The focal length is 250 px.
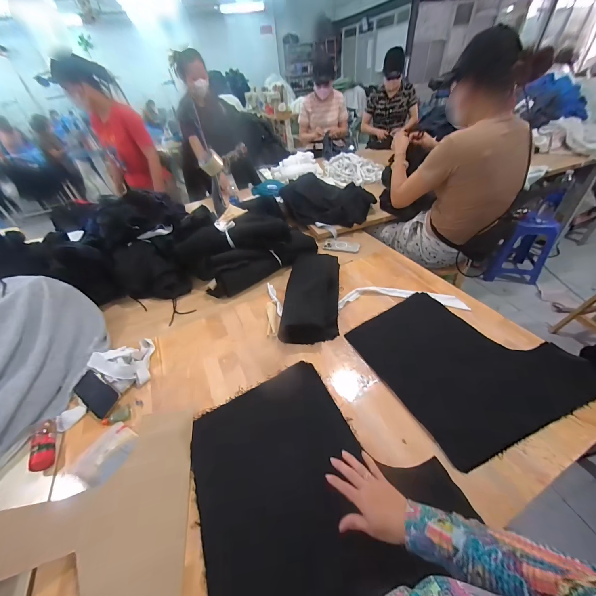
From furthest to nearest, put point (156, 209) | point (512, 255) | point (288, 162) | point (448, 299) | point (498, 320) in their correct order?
point (512, 255)
point (288, 162)
point (156, 209)
point (448, 299)
point (498, 320)

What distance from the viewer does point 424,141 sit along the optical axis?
1.12 meters

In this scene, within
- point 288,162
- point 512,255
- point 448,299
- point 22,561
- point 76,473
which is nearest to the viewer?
point 22,561

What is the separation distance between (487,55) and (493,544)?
1.23 m

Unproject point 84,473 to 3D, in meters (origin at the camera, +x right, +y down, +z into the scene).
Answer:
(-0.448, 0.368, 0.528)

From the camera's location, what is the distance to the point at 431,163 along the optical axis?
35.27 inches

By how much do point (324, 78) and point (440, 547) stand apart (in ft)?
7.87

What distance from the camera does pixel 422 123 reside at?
7.130ft

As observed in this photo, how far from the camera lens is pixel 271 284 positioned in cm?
96.4

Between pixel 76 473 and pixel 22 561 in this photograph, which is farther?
pixel 76 473

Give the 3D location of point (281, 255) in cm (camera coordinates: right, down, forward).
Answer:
(-6.8, -17.3, 102.6)

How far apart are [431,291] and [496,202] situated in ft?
1.38

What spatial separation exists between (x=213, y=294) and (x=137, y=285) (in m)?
0.31

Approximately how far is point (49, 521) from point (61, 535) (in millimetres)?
35

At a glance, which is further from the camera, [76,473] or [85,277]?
[85,277]

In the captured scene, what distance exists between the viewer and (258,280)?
1.00 meters

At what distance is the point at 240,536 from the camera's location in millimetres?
459

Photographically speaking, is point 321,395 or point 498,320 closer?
point 321,395

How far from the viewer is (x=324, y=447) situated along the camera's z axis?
560mm

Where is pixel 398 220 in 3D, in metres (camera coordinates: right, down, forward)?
(0.492, -0.380, 1.231)

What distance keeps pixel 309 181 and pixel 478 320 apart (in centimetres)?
105.8

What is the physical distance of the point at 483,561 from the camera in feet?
1.06

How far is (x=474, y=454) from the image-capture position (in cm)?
54.7
